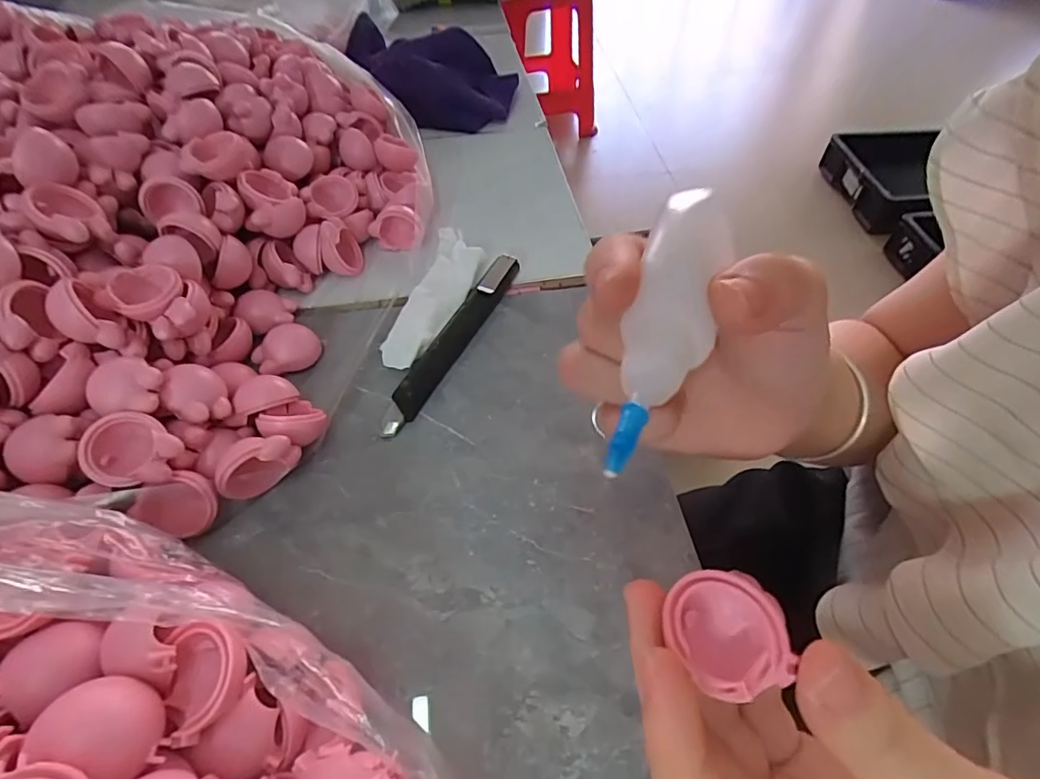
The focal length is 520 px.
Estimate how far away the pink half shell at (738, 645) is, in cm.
13.2
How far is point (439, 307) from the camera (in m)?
0.29
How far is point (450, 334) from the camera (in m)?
0.28
